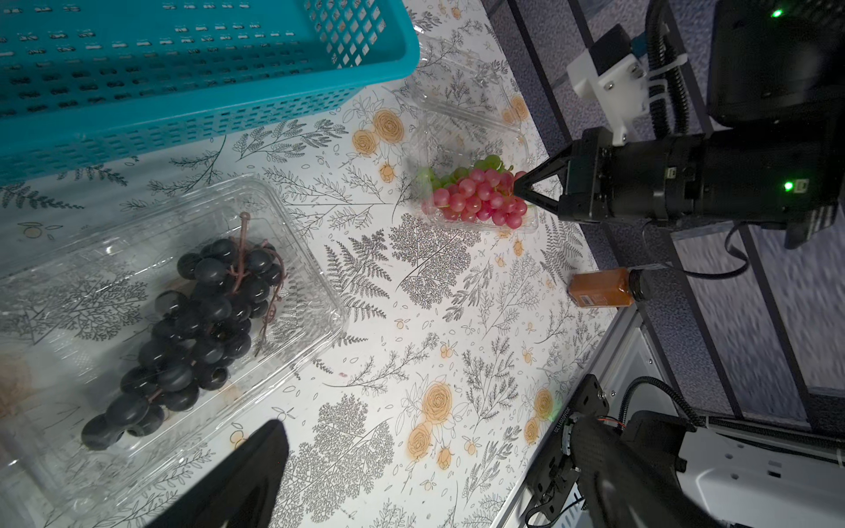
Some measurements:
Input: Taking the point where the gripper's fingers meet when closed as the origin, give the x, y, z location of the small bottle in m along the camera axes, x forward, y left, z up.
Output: (0.332, -0.274, 0.017)
